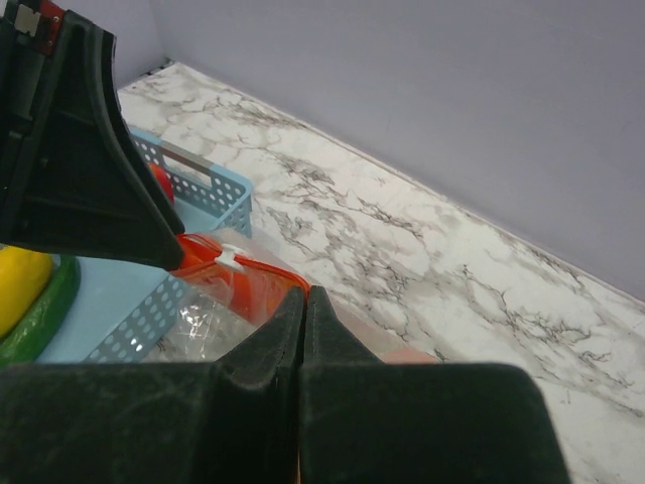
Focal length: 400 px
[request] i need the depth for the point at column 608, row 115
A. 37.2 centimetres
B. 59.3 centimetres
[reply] A
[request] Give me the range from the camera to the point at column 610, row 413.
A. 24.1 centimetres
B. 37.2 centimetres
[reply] B
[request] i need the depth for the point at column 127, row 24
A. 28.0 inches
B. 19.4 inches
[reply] A
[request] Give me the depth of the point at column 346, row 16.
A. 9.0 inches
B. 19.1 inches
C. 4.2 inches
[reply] B
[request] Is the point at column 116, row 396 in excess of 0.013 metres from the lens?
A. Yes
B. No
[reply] A
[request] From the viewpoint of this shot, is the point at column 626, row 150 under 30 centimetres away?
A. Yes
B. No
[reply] B
